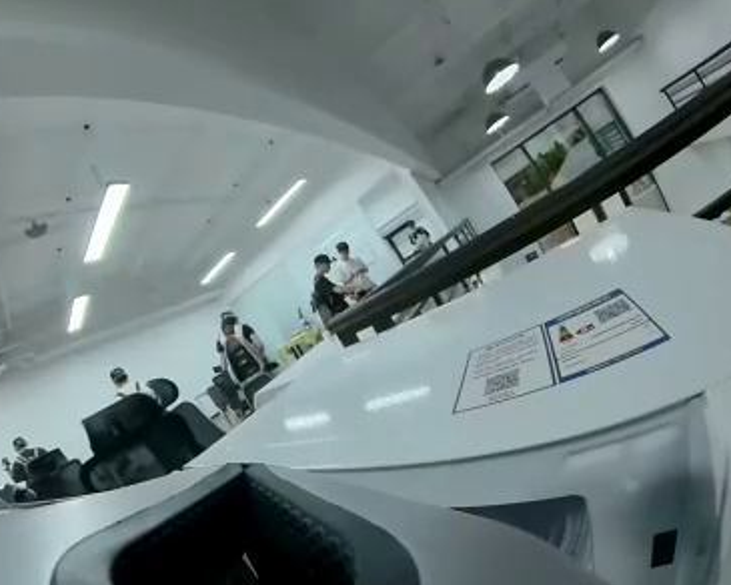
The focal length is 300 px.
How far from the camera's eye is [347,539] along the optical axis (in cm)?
6.0

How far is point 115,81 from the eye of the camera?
0.66 meters

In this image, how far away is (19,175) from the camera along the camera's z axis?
136.0 cm

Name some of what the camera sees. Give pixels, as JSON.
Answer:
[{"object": "label", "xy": [561, 351]}]

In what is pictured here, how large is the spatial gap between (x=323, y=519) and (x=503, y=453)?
6.7 cm

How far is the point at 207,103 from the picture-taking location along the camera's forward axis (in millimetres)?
1057

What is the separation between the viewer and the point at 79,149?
1709 millimetres

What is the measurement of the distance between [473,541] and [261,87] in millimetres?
1602

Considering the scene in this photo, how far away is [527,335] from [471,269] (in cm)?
57.0

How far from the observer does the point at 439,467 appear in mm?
109

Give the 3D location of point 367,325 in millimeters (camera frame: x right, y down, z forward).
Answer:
(7, 90, 850)

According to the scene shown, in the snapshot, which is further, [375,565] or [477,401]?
[477,401]

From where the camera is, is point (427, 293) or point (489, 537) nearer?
point (489, 537)

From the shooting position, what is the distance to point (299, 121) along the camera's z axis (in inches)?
64.26

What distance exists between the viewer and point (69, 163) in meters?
1.72

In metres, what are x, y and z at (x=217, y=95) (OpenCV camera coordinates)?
(-0.562, -0.862, 1.060)

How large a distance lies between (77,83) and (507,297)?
1197 mm

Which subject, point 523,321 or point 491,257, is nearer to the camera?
point 523,321
